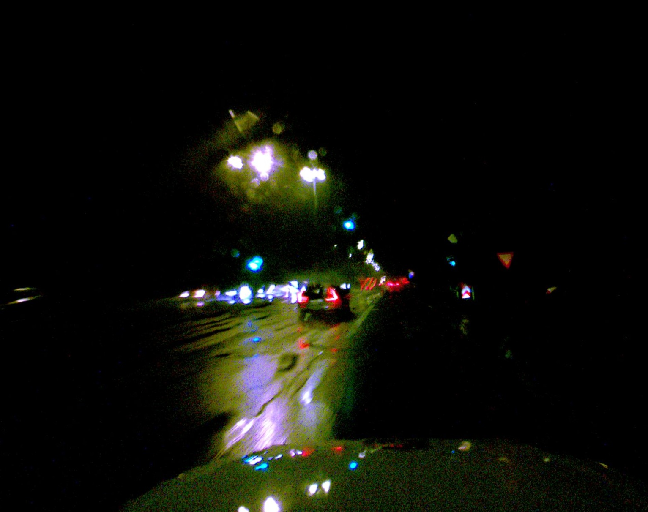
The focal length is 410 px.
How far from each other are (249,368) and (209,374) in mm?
641

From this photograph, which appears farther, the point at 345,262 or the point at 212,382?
the point at 345,262

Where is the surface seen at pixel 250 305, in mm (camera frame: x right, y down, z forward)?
(-4076, 2765, 23800)

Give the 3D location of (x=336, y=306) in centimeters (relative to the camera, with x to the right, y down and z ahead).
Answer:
(50, 195, 1603)

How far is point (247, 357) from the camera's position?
8.18 metres

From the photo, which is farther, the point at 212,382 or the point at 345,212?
the point at 345,212

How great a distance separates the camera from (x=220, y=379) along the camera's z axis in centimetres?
652

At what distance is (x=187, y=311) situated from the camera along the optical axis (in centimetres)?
1946

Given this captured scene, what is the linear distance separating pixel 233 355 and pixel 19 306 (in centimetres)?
1382

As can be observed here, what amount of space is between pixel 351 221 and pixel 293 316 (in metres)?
12.0

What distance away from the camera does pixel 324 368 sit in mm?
6977

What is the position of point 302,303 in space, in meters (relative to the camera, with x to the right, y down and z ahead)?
(-0.82, 1.80, 16.01)

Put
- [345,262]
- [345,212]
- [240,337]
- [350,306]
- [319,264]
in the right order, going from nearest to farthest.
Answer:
[345,262] → [240,337] → [350,306] → [345,212] → [319,264]

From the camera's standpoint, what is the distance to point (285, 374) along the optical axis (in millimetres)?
6700

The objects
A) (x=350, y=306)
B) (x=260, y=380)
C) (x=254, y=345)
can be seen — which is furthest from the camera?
(x=350, y=306)

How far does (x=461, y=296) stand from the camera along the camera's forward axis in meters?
22.2

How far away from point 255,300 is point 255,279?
1.34 metres

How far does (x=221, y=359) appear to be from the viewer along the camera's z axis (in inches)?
325

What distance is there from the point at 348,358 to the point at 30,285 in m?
44.0

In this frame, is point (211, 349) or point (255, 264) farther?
point (255, 264)

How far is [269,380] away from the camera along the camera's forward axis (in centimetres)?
627

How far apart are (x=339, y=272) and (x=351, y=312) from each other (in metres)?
8.91

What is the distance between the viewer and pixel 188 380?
6.52 meters
